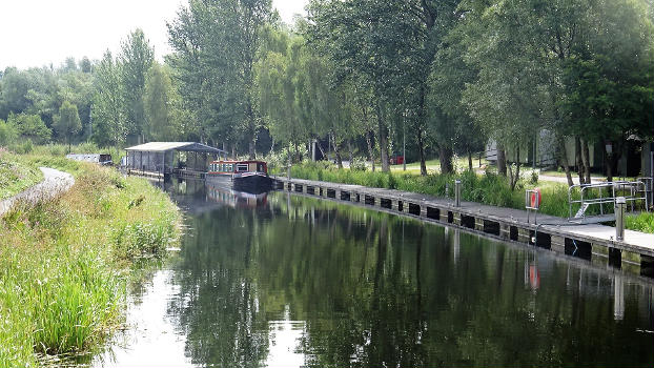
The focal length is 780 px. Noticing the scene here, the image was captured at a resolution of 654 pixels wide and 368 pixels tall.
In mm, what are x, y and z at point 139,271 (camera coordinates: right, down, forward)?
(-4936, 2309, 20422)

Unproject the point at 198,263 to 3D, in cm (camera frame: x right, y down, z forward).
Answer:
(-372, 229, 2241)

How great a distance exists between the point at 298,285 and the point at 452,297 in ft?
12.8

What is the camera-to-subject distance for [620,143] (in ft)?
92.6

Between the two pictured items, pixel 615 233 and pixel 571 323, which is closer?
pixel 571 323

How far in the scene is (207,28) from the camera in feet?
244

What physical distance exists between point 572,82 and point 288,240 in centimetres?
1139

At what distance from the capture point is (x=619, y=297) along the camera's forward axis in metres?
17.3

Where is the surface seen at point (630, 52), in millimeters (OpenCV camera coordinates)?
(10077, -4383, 25797)

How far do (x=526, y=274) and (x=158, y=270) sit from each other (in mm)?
9749

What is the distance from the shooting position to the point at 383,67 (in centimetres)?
3984

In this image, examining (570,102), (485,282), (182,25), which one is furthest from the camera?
(182,25)

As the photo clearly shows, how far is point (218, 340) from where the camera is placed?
14.0 m

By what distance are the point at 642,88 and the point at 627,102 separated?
66 cm

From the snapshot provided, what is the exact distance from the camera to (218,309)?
1650cm

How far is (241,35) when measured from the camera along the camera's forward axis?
71438 mm

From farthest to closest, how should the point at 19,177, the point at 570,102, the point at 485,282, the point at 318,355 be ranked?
the point at 19,177
the point at 570,102
the point at 485,282
the point at 318,355

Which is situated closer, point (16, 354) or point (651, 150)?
point (16, 354)

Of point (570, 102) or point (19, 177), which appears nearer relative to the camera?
point (570, 102)

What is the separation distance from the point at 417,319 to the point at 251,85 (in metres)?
57.5

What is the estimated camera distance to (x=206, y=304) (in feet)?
55.6

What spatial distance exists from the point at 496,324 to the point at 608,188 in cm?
1412

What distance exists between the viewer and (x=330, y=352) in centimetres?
1320
